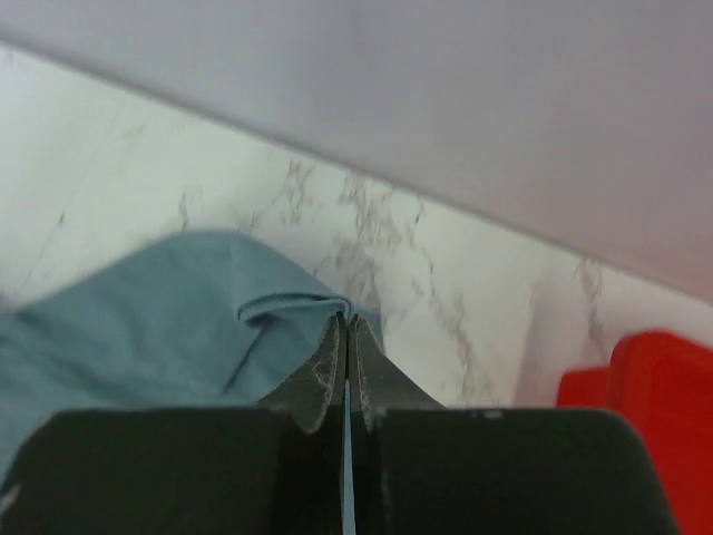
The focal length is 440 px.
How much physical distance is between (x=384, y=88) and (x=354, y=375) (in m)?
0.159

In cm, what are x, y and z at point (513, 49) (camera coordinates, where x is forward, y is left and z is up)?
(16.8, -6.2, 8.5)

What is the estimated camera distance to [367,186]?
11.11 inches

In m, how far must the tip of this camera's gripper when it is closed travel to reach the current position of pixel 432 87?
0.121

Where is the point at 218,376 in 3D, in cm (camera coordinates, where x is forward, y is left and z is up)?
(23.2, 7.2, -5.7)

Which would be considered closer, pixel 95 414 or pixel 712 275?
pixel 95 414

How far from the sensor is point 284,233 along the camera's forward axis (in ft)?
0.866

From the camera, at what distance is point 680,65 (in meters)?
0.153

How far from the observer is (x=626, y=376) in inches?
7.70

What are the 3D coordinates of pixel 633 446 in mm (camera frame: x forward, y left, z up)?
(32, -21, -13)

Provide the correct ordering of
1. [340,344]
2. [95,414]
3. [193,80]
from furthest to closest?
[193,80], [340,344], [95,414]

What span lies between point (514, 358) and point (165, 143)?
253 mm

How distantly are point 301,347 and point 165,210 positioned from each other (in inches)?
4.46

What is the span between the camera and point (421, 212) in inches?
11.21

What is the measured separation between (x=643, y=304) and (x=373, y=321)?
192 mm

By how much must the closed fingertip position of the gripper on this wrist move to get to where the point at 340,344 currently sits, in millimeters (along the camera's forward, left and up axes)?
(-34, 2, 1)

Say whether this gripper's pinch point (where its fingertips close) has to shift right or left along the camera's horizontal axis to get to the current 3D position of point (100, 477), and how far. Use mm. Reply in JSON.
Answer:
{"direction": "left", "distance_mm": 16}

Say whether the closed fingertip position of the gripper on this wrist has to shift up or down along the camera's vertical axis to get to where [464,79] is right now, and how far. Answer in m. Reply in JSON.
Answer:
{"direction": "up", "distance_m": 0.103}

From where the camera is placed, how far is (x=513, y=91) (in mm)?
187

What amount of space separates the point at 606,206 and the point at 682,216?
3.7 cm

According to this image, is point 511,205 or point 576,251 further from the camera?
point 576,251

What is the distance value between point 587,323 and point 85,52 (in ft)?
1.164

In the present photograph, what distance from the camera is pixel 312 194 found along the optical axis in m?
0.274

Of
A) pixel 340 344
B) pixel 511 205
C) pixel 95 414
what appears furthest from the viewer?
pixel 511 205

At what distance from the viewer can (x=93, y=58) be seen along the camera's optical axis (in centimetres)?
25.7

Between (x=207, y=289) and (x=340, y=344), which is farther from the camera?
(x=207, y=289)

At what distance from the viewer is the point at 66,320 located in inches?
8.86
